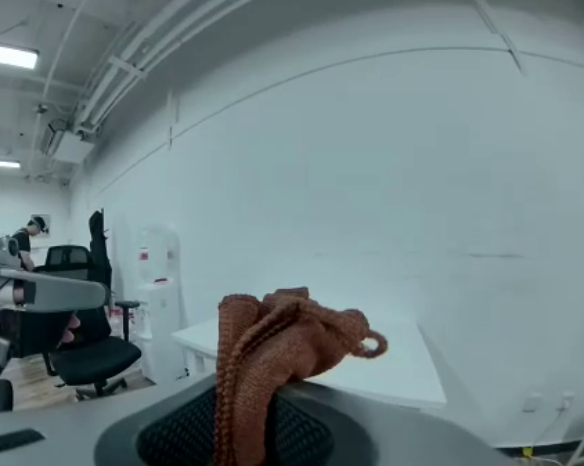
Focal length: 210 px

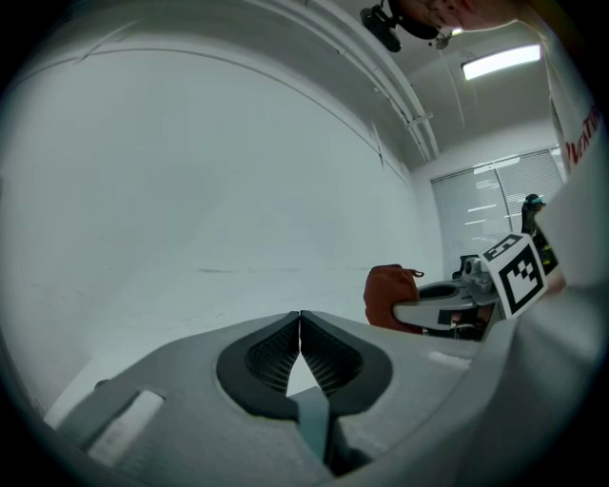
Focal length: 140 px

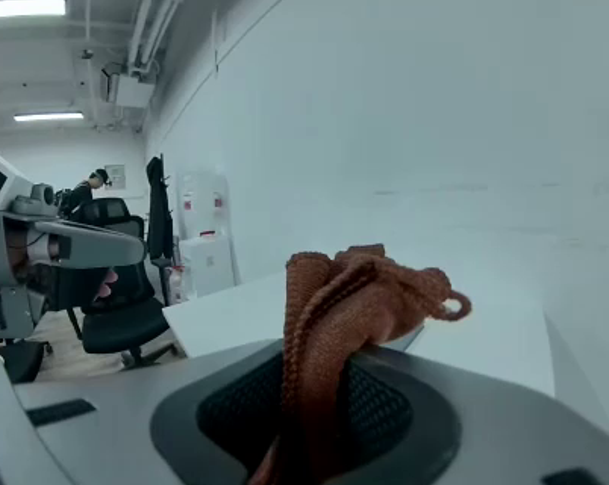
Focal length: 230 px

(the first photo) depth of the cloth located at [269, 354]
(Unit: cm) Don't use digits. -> Eight centimetres
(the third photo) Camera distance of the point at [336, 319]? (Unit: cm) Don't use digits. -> Nine centimetres
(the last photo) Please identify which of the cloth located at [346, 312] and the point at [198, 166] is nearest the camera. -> The cloth located at [346, 312]
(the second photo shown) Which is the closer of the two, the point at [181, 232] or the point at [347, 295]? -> The point at [181, 232]
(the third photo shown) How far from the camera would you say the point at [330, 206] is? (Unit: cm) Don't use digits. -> Eighty-seven centimetres
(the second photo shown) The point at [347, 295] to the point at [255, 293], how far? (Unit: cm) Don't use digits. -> Forty-eight centimetres
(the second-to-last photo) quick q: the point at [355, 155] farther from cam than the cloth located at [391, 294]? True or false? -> True
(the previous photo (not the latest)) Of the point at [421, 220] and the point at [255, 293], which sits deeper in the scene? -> The point at [421, 220]
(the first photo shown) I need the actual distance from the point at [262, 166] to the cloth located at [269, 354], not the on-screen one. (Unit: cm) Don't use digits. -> One hundred twenty-nine centimetres
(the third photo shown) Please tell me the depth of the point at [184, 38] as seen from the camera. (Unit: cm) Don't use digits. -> Two hundred two centimetres
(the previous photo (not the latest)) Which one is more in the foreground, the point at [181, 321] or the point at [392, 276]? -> The point at [392, 276]
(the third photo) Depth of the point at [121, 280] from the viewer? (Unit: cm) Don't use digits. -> One hundred twenty-six centimetres
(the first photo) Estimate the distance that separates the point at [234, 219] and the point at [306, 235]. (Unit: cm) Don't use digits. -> Fifty centimetres
